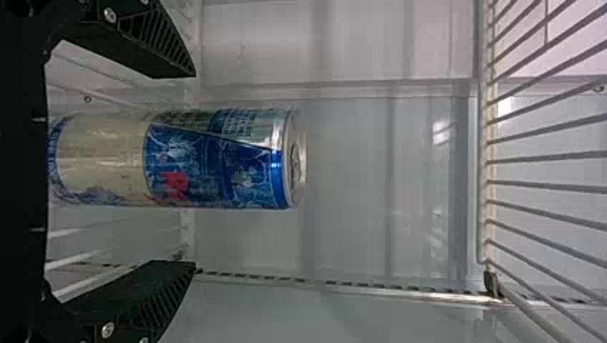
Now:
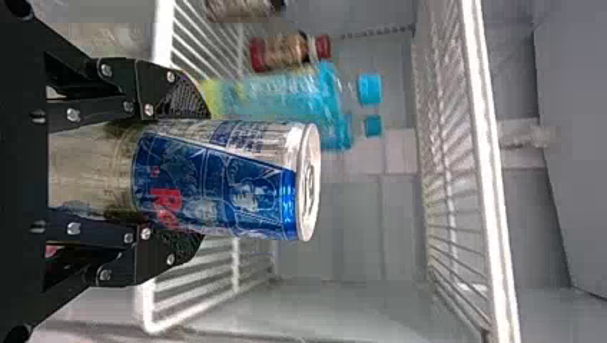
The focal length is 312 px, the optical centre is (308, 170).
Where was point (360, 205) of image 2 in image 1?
[353, 139]
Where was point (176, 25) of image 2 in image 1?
out of view
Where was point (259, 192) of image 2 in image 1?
moved
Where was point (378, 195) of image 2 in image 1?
[390, 121]
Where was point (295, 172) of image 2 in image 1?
moved
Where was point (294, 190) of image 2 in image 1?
moved
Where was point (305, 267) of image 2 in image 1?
[247, 250]
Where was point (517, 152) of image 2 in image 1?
out of view
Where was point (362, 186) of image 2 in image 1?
[361, 104]
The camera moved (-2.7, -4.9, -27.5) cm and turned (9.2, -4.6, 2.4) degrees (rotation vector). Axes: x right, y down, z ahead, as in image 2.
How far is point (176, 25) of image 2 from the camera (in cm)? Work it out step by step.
In image 1: out of view, so can't triangulate
Estimated depth ≈ 32.4 cm
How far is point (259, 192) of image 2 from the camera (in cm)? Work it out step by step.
In image 1: it moved, so can't triangulate
Estimated depth ≈ 12.3 cm
